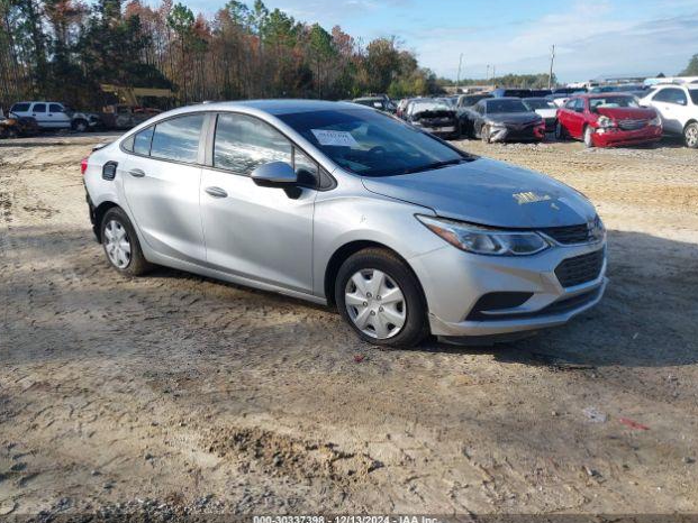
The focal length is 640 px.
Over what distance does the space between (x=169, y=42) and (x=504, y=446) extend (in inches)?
2358

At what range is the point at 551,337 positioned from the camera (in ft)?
14.9

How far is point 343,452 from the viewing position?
10.4 feet

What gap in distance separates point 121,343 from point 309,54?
67.7 m

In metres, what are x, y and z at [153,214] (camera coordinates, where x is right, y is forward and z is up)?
(-1.70, 5.60, 0.41)

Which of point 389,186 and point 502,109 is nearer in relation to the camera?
point 389,186

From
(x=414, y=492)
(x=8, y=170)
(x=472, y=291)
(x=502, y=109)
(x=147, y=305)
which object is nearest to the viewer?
(x=414, y=492)

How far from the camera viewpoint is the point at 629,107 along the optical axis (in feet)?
56.6

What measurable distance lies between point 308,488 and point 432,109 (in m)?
19.6

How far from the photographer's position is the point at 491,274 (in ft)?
12.7

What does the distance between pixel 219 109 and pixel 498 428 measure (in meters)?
3.43

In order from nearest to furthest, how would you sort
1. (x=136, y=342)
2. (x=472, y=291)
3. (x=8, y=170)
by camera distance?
1. (x=472, y=291)
2. (x=136, y=342)
3. (x=8, y=170)

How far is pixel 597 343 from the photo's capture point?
4.40m

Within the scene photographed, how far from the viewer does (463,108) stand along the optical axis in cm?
2224

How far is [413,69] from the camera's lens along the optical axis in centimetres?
7852

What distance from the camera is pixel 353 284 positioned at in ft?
14.3

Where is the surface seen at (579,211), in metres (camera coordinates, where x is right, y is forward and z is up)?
(1.56, 4.36, 0.34)

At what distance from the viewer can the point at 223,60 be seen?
58.0m

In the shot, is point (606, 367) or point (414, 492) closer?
point (414, 492)

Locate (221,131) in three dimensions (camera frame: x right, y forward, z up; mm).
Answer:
(-1030, 5214, 1053)

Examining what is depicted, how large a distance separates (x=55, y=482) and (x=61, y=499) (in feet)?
0.54

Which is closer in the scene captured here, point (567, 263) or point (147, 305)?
point (567, 263)

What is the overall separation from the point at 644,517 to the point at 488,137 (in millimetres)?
17860
